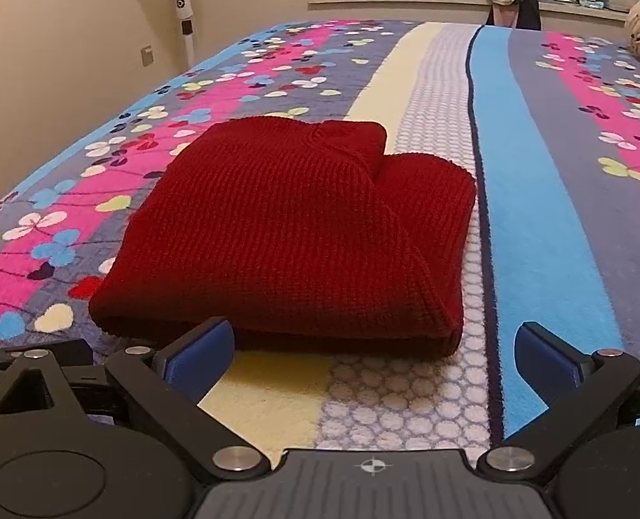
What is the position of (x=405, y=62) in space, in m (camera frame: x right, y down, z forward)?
(0.188, -0.447, 0.978)

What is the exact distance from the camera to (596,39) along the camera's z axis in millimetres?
1268

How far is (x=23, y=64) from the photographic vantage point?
1317 mm

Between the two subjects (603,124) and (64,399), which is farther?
(603,124)

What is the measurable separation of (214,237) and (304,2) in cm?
202.6

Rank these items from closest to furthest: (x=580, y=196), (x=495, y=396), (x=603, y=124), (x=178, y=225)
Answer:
(x=495, y=396)
(x=178, y=225)
(x=580, y=196)
(x=603, y=124)

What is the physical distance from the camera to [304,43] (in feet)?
3.98

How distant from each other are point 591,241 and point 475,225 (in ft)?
0.38

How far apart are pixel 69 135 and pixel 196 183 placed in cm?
165.1

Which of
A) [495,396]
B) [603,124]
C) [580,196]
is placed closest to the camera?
[495,396]

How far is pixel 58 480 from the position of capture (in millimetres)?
51

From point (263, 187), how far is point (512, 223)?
0.805 ft

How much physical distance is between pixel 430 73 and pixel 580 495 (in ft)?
3.17

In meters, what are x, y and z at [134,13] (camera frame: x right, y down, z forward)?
(-0.907, -1.116, 1.840)

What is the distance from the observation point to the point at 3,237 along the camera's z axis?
472 millimetres

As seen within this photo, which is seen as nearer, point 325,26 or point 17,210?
point 17,210

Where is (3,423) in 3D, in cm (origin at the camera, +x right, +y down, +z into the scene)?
(-5.4, 2.8, 6.1)

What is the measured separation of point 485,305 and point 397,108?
0.47 m

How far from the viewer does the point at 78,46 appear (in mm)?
1566

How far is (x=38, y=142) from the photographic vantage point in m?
1.49

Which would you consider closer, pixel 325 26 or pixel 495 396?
pixel 495 396

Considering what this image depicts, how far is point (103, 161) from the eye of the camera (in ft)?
2.06

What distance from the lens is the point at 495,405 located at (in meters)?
0.26
